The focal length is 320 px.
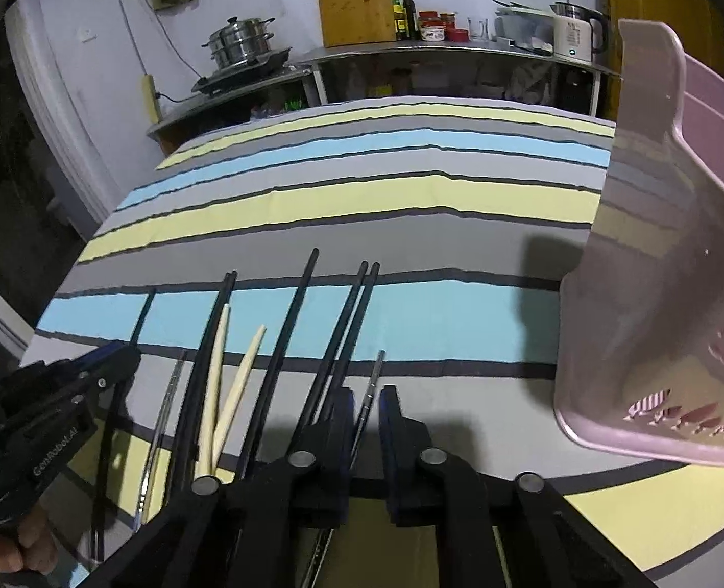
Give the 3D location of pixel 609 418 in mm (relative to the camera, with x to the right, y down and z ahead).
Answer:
(92, 44, 82)

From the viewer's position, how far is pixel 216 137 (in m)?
0.428

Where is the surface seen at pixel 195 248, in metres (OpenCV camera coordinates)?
(-0.131, -0.038, 0.223)

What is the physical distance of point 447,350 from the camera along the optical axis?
13.3cm

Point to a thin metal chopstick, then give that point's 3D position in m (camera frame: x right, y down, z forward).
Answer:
(372, 380), at (0.005, 0.037, 0.131)

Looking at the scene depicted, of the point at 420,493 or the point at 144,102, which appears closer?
the point at 420,493

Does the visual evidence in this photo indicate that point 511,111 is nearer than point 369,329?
No

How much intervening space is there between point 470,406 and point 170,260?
238mm

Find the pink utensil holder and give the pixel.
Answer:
[671,293]

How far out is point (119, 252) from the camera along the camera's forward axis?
258 mm

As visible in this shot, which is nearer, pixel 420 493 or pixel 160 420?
pixel 420 493

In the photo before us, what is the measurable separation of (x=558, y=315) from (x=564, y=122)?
33.1cm

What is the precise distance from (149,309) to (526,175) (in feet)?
0.999

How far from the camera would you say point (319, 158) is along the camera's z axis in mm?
278

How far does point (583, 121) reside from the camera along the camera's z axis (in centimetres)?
30.7

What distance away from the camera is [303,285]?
0.175 meters

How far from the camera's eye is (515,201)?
194mm

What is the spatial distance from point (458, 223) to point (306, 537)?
0.183 metres

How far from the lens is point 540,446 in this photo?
0.099m
